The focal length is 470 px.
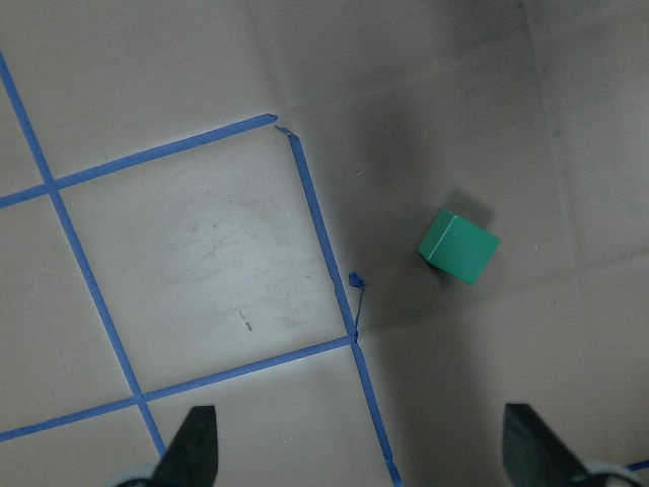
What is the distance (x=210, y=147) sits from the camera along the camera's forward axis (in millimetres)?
450

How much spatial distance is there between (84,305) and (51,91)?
0.688 feet

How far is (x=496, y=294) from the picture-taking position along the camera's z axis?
19.08 inches

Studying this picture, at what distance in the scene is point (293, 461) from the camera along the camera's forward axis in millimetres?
522

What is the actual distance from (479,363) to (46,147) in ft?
1.590

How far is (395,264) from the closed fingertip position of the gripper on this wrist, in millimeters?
324

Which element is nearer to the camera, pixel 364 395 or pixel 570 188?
pixel 570 188

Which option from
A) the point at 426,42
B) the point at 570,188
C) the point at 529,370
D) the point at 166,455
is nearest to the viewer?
the point at 166,455

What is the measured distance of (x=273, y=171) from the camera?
45.5 centimetres

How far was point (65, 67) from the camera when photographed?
0.432 m

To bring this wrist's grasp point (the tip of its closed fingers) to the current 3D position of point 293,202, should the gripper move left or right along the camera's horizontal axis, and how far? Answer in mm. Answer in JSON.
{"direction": "left", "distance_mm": 45}

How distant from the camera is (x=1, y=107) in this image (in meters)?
0.438

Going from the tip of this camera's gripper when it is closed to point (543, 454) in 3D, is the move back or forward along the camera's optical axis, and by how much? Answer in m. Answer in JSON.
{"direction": "back", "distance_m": 0.043}

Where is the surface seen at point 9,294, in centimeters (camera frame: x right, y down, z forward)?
(-32.3, 5.0, 47.6)

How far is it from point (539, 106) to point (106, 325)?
1.578 feet

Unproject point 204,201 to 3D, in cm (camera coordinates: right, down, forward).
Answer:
(-12.0, -4.3, 46.0)

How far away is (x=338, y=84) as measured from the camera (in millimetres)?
439

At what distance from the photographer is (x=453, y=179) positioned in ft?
1.507

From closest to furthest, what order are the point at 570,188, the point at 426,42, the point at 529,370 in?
the point at 426,42 < the point at 570,188 < the point at 529,370

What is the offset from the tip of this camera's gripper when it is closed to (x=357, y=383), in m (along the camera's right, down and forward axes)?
(0.020, 0.090, 0.343)

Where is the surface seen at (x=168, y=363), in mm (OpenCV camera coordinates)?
(-166, 124, 495)

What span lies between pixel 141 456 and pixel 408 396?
0.985 feet

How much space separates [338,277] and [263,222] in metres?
0.094

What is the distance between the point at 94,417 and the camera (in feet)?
1.662

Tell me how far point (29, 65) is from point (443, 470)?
58.9cm

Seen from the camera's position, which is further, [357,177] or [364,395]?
[364,395]

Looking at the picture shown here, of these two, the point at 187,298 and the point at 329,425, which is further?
the point at 329,425
